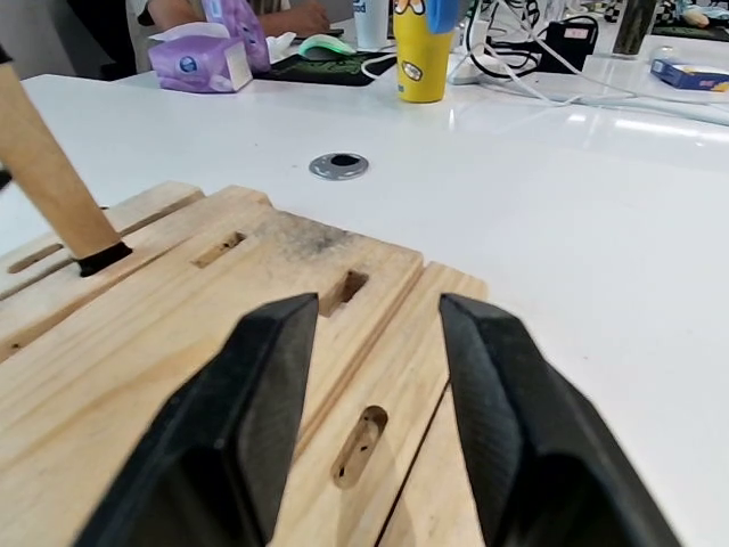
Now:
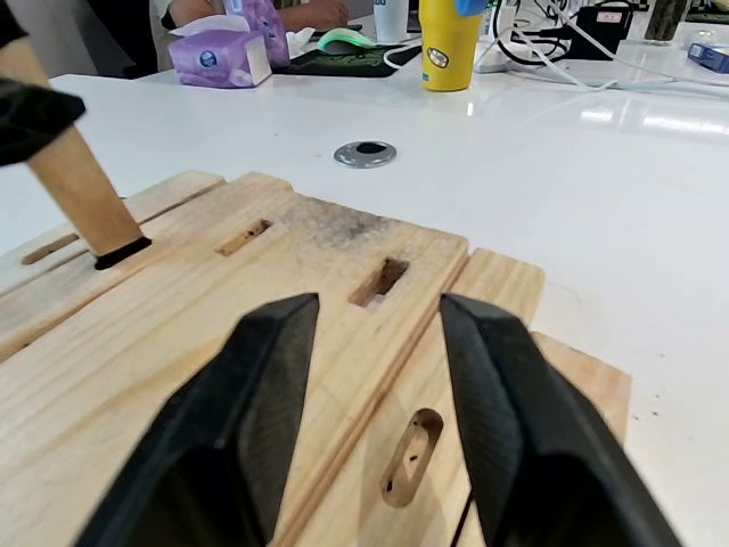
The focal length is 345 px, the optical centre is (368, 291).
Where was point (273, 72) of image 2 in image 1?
[254, 77]
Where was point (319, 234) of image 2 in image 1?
[289, 247]
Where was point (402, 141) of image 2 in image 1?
[375, 154]
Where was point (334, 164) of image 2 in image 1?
[309, 176]
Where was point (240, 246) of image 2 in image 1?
[215, 258]
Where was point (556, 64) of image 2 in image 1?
[525, 78]
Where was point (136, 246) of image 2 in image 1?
[117, 253]
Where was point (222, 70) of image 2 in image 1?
[202, 75]
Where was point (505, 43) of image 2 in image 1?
[477, 57]
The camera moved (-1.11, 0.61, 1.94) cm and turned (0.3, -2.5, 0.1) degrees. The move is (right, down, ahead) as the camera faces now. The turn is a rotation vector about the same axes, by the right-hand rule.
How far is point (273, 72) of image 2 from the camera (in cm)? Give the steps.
In image 1: (254, 77)
Lens distortion: small
Corrected for the turn = (254, 77) rotated by (-0.3, 2.5, -0.1) degrees = (270, 82)
Parallax in y = 82 - 72 = 10 px
Pixels from centre = 82 - 291 = -209 px
Depth = (focal length * move down - pixels from centre * move ahead) / parallax = (345 * 0.61 - (-209) * 1.94) / 10 = (210.45 - (-405.46)) / 10 = 615.91 / 10 = 61.6 cm
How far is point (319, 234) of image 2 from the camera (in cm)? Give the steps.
In image 1: (289, 247)
Lens distortion: small
Corrected for the turn = (289, 247) rotated by (-0.3, 2.5, -0.1) degrees = (305, 249)
Parallax in y = 249 - 234 = 15 px
Pixels from centre = 249 - 291 = -42 px
Depth = (focal length * move down - pixels from centre * move ahead) / parallax = (345 * 0.61 - (-42) * 1.94) / 15 = (210.45 - (-81.48)) / 15 = 291.93 / 15 = 19.5 cm
